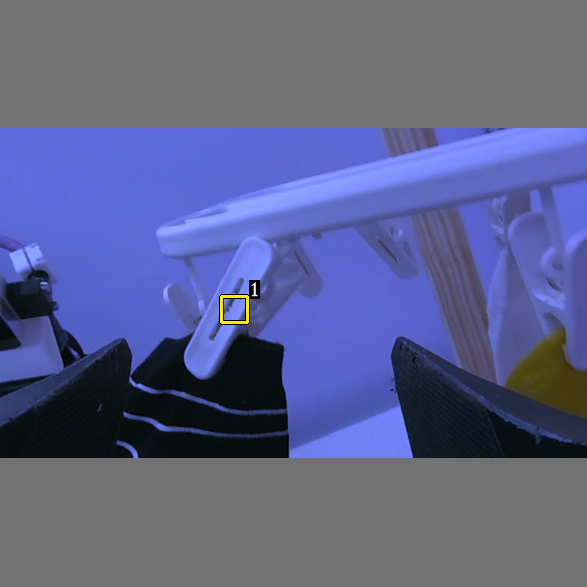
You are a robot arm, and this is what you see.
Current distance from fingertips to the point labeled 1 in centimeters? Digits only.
1.6

